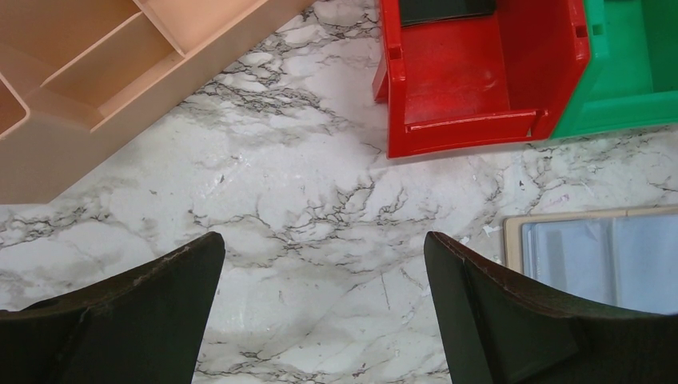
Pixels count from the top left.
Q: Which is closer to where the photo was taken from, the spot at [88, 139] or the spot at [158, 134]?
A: spot at [88, 139]
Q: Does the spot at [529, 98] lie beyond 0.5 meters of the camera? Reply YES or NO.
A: NO
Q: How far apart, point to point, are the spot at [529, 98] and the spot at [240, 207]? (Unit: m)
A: 0.234
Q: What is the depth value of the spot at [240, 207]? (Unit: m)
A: 0.275
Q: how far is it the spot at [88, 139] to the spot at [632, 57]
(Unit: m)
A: 0.422
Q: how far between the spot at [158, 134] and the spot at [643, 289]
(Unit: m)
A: 0.408
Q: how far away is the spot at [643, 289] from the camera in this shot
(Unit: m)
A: 0.277
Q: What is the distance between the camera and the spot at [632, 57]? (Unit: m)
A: 0.282
